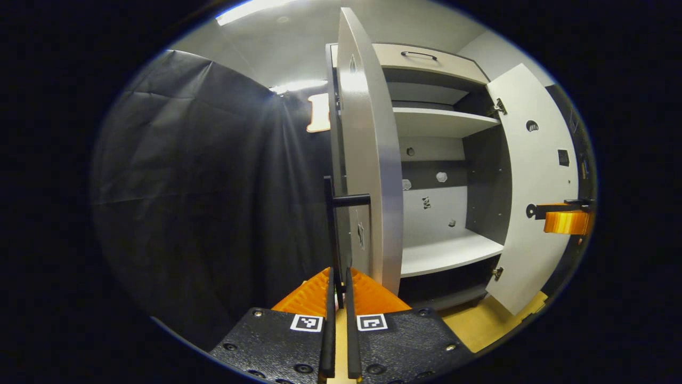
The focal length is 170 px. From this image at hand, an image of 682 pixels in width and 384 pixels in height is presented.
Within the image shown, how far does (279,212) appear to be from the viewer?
0.904 metres

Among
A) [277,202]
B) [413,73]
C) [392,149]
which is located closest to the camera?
[392,149]

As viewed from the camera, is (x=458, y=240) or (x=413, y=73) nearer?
(x=413, y=73)

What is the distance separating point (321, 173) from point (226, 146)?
58.5 cm

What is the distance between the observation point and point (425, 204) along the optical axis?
0.592 m

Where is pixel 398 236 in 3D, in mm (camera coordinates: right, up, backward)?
(40, -34, -110)

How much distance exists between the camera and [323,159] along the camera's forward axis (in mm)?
1022

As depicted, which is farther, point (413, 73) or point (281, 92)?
point (281, 92)

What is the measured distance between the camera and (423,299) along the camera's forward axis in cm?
43.0

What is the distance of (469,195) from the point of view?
1.788ft

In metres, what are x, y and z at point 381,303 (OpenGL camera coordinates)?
(0.025, -0.076, -0.082)

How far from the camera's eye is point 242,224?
63.0 cm

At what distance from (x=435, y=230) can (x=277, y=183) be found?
82.7 centimetres

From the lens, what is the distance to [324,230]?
3.368 feet

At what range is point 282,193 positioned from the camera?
935mm

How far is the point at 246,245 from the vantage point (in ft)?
2.059

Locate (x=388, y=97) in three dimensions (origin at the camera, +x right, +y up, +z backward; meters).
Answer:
(0.035, 0.082, -0.105)

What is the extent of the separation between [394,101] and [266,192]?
77.6 cm

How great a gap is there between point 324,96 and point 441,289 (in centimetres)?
135.3

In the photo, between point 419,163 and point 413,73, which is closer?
point 413,73

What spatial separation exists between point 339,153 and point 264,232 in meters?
0.658

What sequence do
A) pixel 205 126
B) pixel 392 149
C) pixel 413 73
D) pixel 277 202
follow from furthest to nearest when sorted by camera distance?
1. pixel 277 202
2. pixel 205 126
3. pixel 413 73
4. pixel 392 149

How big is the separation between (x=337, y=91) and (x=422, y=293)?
751 mm
